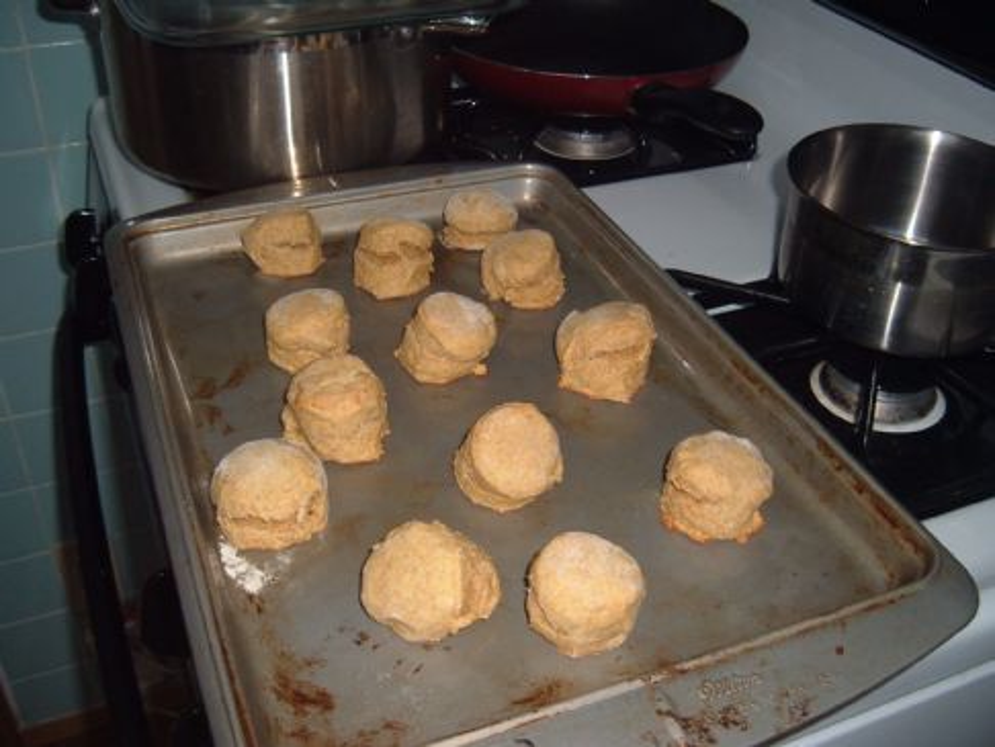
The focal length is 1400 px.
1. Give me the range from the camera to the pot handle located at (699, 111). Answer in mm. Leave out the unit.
1163
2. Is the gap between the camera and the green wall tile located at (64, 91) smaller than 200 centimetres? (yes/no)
yes
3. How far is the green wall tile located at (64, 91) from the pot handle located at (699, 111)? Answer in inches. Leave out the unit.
25.5
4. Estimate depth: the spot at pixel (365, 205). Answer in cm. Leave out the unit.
122.3
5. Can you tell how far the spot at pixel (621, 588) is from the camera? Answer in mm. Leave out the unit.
916
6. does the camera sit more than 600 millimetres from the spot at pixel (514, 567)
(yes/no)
yes
